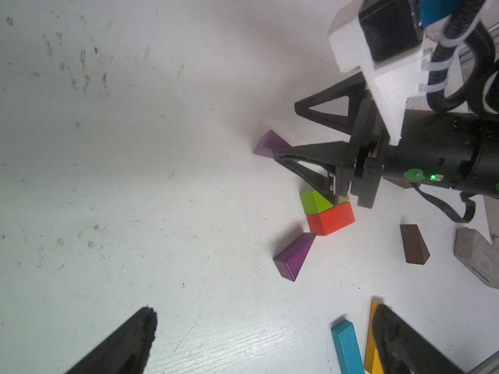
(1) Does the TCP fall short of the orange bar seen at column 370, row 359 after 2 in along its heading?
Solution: yes
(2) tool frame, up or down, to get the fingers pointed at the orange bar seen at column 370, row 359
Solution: It's down.
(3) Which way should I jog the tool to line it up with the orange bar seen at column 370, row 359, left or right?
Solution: Looks like right.
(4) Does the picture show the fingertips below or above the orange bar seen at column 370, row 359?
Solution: The fingertips appear above the orange bar seen at column 370, row 359 in the picture.
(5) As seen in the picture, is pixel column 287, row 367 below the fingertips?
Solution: Yes.
